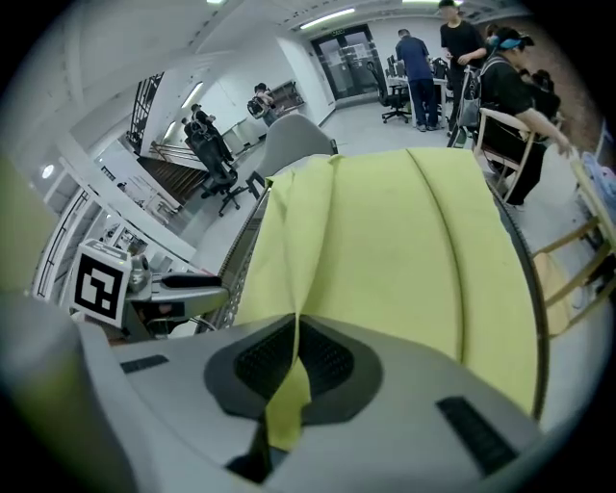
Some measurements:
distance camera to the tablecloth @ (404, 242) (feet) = 0.6
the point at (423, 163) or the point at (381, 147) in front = point at (423, 163)
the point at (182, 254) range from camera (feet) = 5.6
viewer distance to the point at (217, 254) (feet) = 5.3
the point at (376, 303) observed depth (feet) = 0.5
